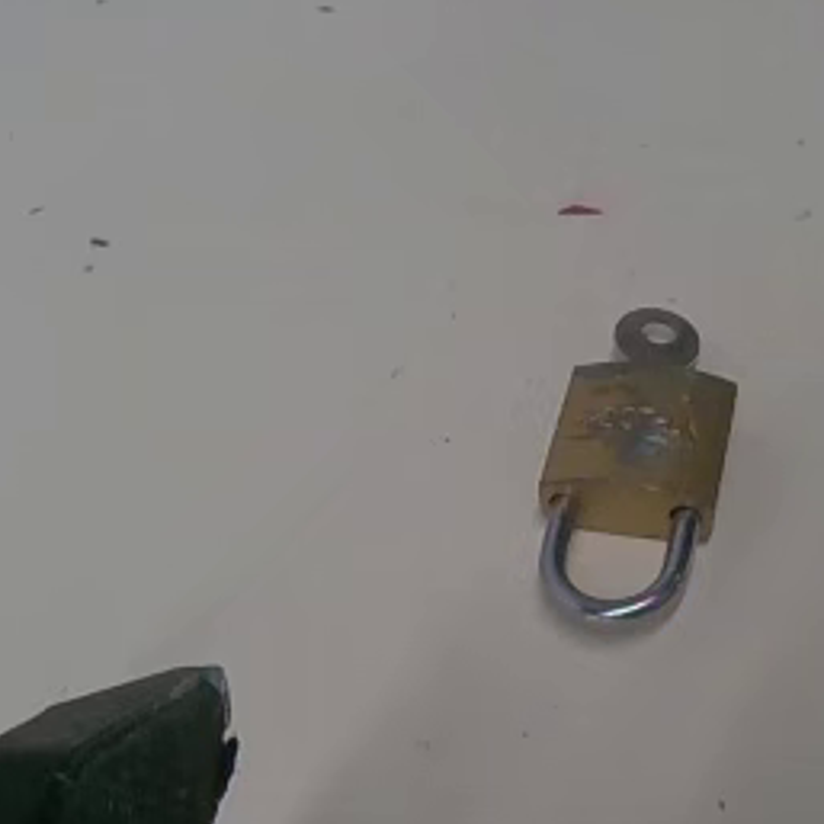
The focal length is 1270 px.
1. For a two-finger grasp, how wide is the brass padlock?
2.3 cm
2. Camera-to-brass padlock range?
16.5 cm
